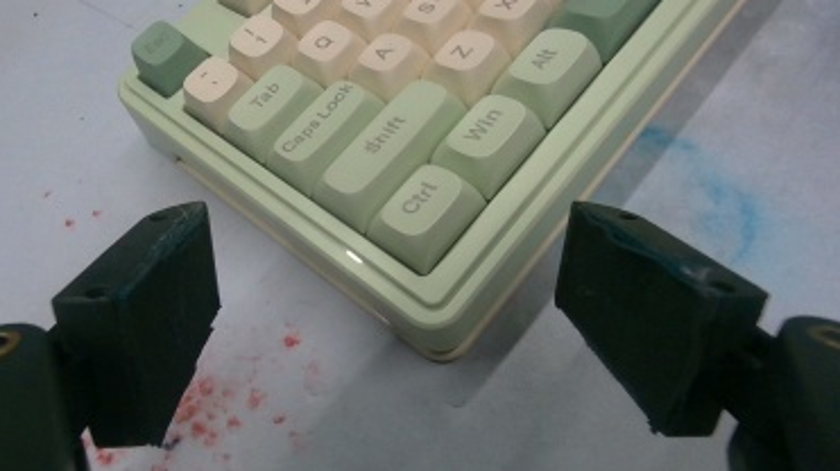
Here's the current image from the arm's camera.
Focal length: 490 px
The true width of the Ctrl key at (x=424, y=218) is 2 cm.
